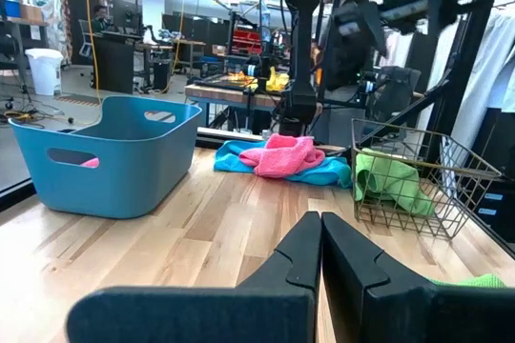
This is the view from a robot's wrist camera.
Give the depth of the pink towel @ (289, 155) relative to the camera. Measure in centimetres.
62.2
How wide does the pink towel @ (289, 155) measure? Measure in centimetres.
13.8
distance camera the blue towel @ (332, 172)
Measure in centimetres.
62.2
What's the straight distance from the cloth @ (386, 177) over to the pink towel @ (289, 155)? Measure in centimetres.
19.3
